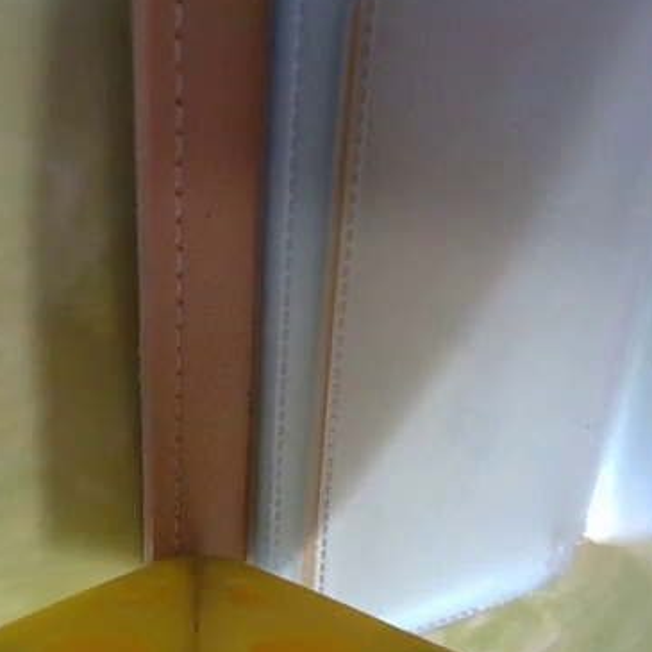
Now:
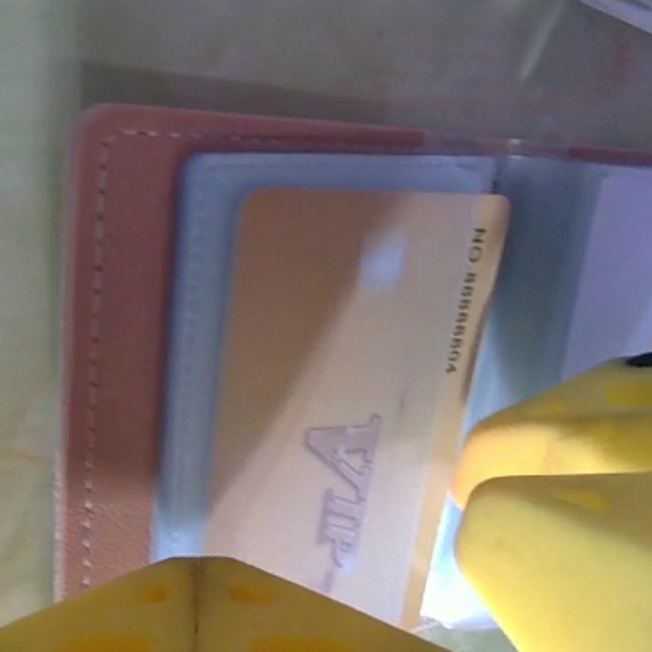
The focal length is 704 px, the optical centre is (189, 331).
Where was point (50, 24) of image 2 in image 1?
out of view
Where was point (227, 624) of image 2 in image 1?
on the gripper
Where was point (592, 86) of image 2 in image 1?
out of view
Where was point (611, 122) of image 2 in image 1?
out of view
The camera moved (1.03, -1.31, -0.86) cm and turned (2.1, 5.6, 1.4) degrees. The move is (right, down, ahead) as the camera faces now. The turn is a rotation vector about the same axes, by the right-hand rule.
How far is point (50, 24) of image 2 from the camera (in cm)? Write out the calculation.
Same point in image 1: out of view, so can't triangulate
Estimated depth ≈ 7.7 cm
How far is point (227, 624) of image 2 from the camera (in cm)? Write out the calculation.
Same point in image 1: it moves with the camera, so can't triangulate
Estimated depth ≈ 7.2 cm
